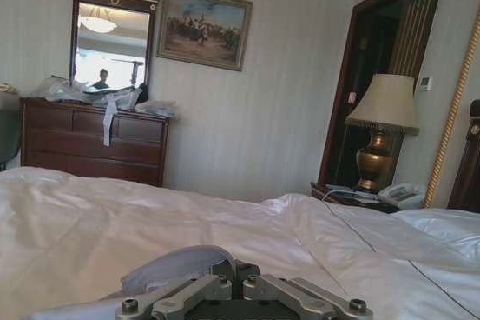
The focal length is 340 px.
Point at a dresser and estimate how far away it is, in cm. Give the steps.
Pixel: (61, 132)
Opposite edges: (22, 131), (165, 152)
Size in the image = sqrt((165 - 22)^2 + (152 - 131)^2) = 145 px
Real size ≈ 114.9 cm
Depth = focal length * real size / size in the image = 340 * 114.9 / 145 = 269.4 cm
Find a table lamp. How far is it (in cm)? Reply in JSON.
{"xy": [384, 111], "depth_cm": 198.5}
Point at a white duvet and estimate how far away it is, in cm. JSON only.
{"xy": [36, 239], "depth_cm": 76.0}
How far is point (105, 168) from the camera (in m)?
2.838
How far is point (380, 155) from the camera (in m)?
2.126
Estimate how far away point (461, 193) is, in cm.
169.5
